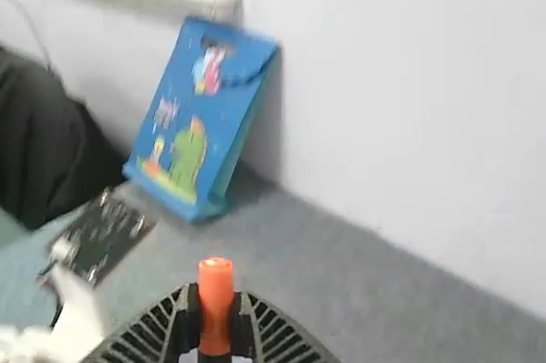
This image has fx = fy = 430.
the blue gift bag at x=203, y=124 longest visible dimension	28 cm
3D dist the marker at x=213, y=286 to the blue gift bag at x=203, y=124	55 cm
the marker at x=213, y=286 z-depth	12 cm
